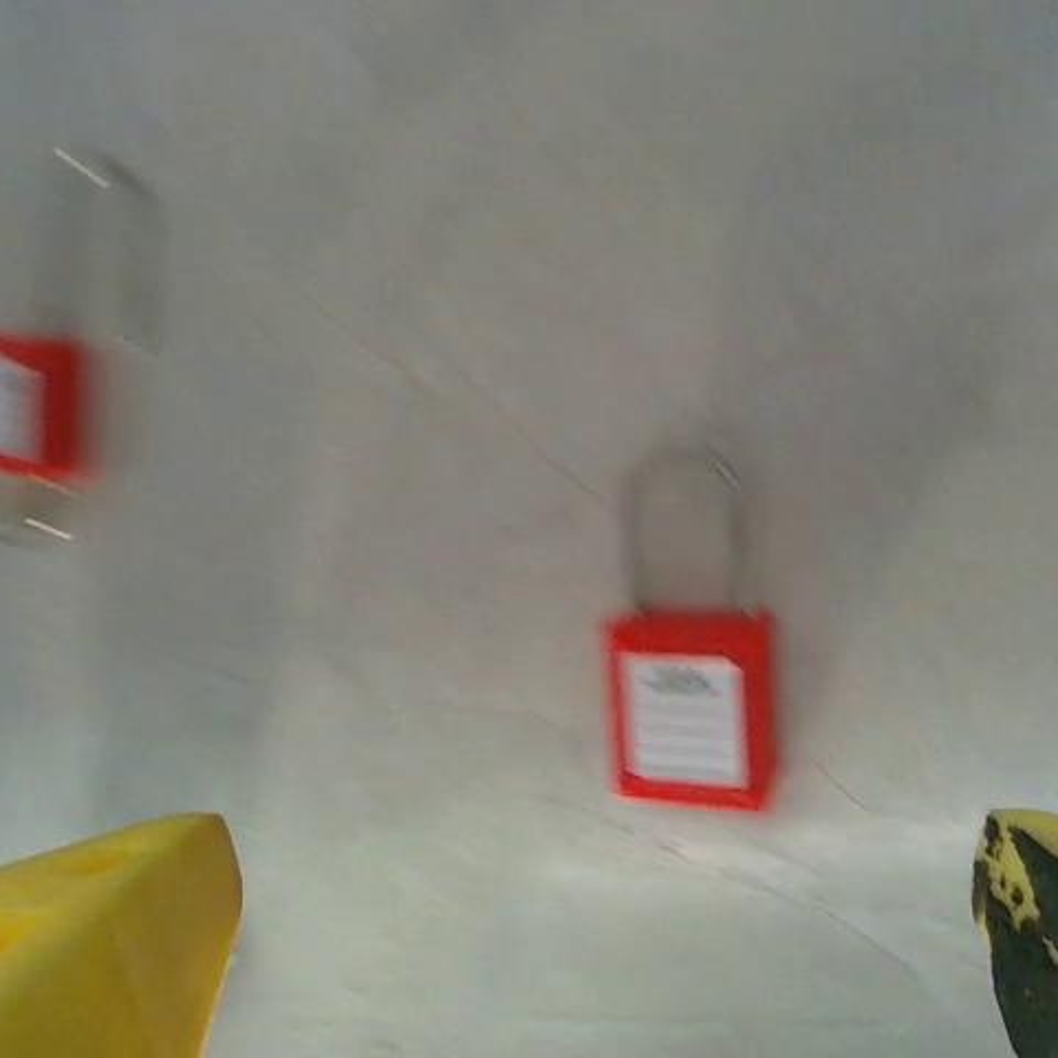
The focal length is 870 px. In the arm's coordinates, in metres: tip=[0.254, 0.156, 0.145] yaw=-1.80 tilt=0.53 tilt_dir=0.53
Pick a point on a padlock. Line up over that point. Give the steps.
Padlock: at (691, 666)
Spot straight below the gripper: (798, 633)
Offset right in the picture ≈ -0.021 m
Offset up in the picture ≈ -0.005 m
Picture right, in the arm's axes = (cos(yaw), sin(yaw)) = (cos(-1.80), sin(-1.80)) = (-0.227, -0.974)
Picture up, in the arm's axes = (-sin(yaw), cos(yaw)) = (0.974, -0.227)
Move = offset right × picture right + offset up × picture up = -0.021 × (-0.227, -0.974) + (-0.005) × (0.974, -0.227) = (0.000, 0.022) m
Target = tip + move = (0.254, 0.156) + (0.000, 0.022) = (0.254, 0.178) m
Distance to move = √(0.000² + 0.022²) = 0.022 m
Already lined up (within 0.02 m)? 0.022 ≥ 0.02, so no
